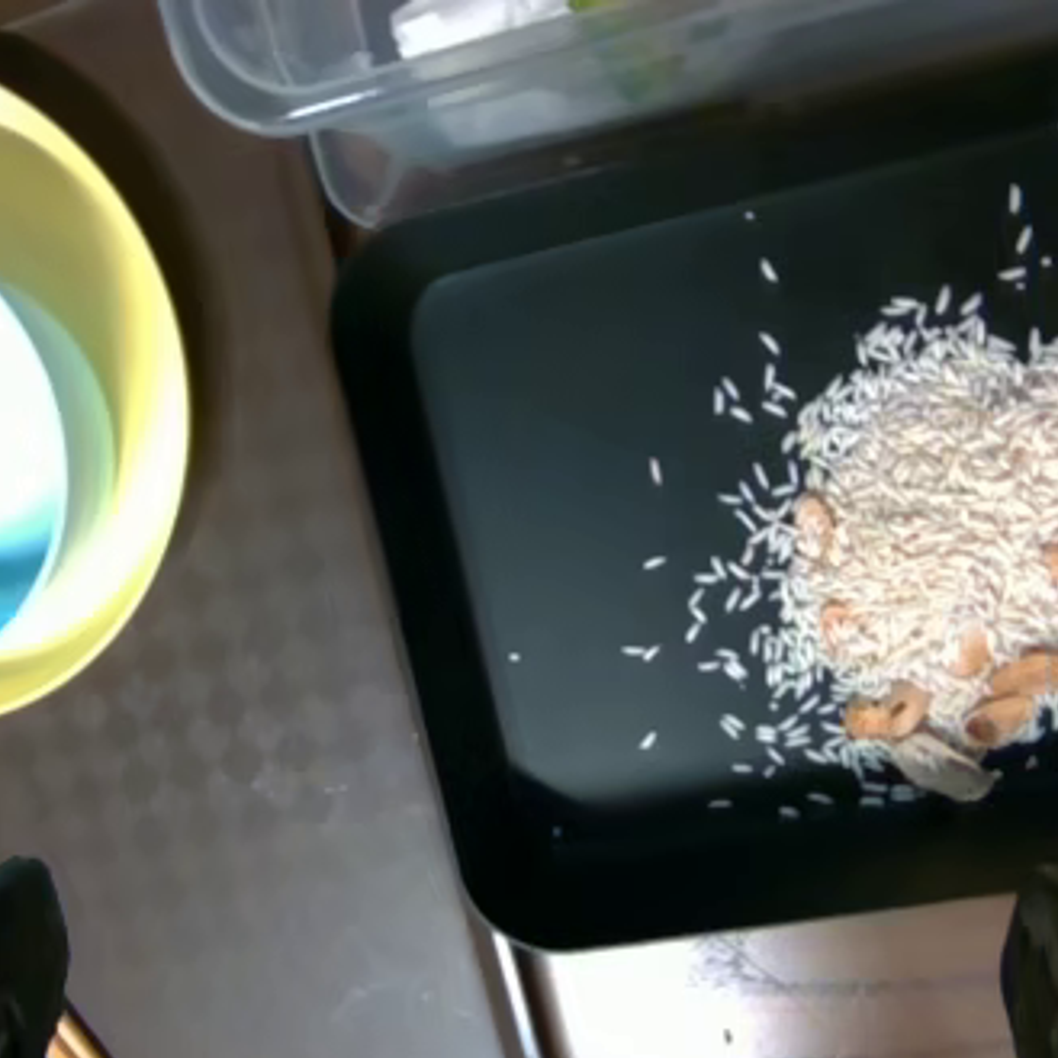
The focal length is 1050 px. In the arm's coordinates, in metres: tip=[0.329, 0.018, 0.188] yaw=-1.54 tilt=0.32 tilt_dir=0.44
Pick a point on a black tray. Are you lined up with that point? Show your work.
Black tray: at (548, 316)
Where the gripper would land: (619, 605)
Error right in the picture ≈ -0.020 m
Error up in the picture ≈ 0.078 m
Picture right, in the arm's axes = (cos(yaw), sin(yaw)) = (cos(-1.54), sin(-1.54)) = (0.031, -1.000)
Picture up, in the arm's axes = (-sin(yaw), cos(yaw)) = (1.000, 0.031)
Move = error right × picture right + error up × picture up = -0.020 × (0.031, -1.000) + 0.078 × (1.000, 0.031) = (0.077, 0.022) m
Goal = tip + move = (0.329, 0.018) + (0.077, 0.022) = (0.406, 0.040) m
Distance to move = √(0.077² + 0.022²) = 0.080 m
Lined up (within 0.02 m)? 0.080 ≥ 0.02, so no
